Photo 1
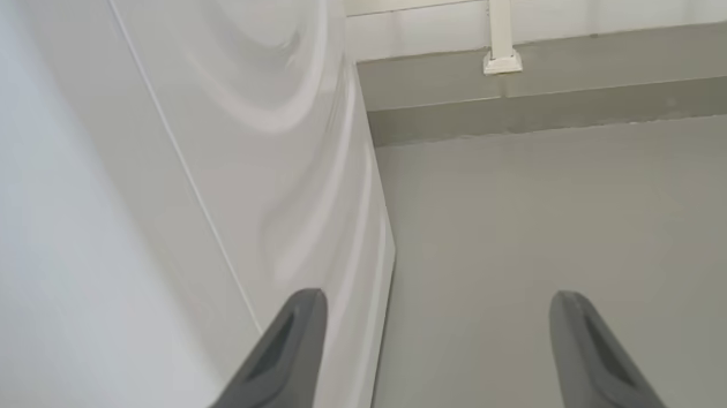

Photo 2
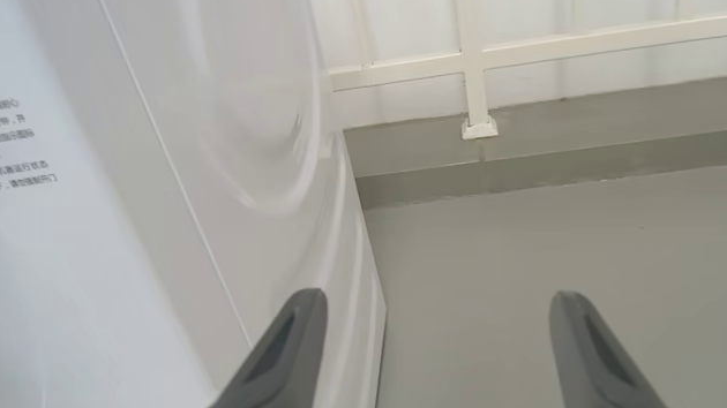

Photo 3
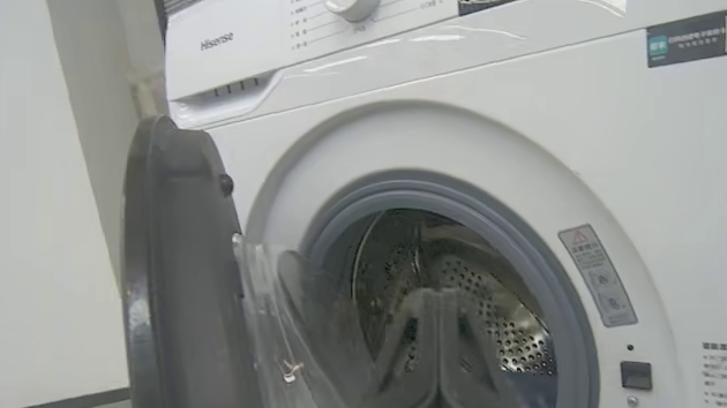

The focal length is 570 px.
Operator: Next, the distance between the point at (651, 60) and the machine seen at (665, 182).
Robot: 7.7 centimeters
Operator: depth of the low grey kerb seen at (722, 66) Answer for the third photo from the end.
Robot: 96.6 centimeters
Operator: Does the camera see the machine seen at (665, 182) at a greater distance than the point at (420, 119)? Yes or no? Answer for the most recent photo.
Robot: no
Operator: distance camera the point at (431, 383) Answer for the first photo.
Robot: 61.2 centimeters
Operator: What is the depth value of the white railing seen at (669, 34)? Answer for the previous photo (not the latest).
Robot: 111.2 centimeters
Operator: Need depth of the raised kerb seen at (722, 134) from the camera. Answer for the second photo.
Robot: 100.8 centimeters
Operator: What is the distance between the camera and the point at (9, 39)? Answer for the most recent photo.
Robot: 173.1 centimeters
